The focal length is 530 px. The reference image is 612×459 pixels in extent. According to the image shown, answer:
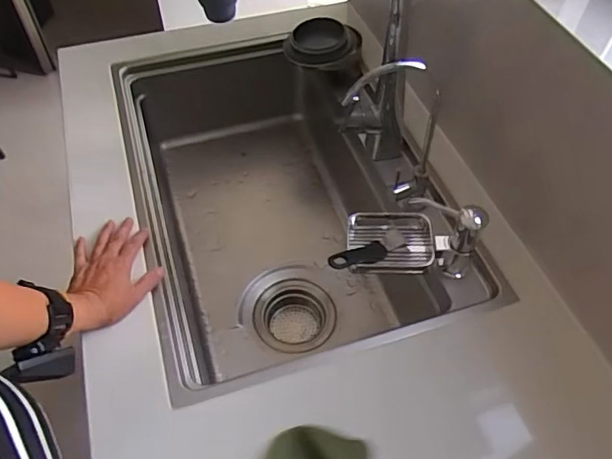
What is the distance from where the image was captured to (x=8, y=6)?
1996 millimetres

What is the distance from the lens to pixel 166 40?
1041 millimetres

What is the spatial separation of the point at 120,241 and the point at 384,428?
418mm

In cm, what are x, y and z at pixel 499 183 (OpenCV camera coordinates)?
(30.8, -7.3, 83.8)

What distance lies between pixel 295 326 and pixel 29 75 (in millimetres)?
1875

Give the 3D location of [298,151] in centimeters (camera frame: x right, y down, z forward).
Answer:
(-1.6, -16.7, 112.7)

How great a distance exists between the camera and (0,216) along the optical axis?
1.79m

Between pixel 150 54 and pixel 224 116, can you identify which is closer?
pixel 150 54

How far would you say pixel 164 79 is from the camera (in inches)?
39.68

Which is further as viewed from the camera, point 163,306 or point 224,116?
point 224,116

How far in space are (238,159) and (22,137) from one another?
1.45m

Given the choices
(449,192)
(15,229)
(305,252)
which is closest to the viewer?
(449,192)

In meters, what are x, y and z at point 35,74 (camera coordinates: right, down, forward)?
(-1.138, -0.653, 2.217)

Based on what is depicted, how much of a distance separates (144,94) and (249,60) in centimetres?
21.6

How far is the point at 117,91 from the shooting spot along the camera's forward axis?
0.98 meters

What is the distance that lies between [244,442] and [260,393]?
0.06 metres

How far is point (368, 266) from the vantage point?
0.71m

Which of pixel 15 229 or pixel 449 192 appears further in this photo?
pixel 15 229

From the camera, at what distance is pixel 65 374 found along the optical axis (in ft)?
1.93

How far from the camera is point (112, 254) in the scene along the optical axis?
69.3 centimetres

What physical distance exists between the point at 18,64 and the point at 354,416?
220.7cm

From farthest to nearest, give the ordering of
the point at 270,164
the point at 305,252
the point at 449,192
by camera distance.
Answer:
the point at 270,164 → the point at 305,252 → the point at 449,192

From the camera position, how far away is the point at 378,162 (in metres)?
0.88
